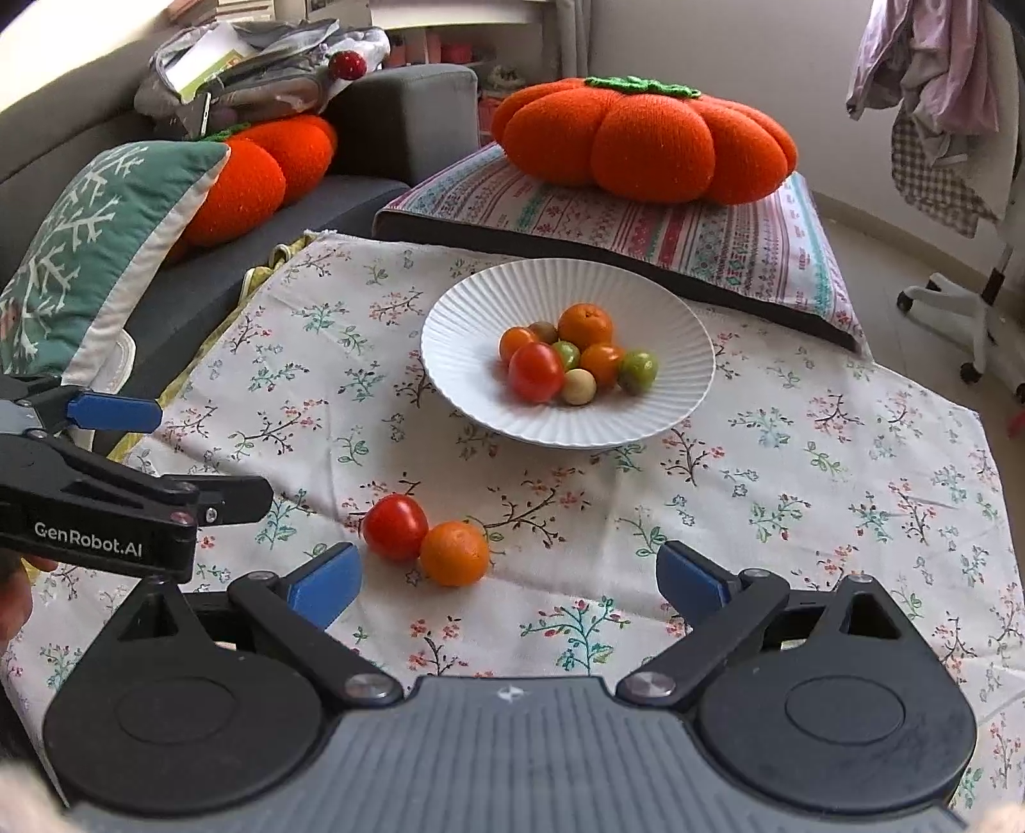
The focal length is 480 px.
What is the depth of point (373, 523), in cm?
25.5
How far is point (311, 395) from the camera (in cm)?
35.8
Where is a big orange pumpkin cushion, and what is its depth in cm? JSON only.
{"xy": [642, 140], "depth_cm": 36.6}
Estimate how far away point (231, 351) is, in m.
0.387
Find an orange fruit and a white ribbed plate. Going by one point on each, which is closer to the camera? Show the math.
Orange fruit: pixel (453, 550), depth ~ 24.1 cm
White ribbed plate: pixel (517, 293), depth ~ 38.9 cm
Compare the depths: 24.1 < 38.9
Closer to the camera: orange fruit
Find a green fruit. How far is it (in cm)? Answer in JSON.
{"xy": [639, 368], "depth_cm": 31.3}
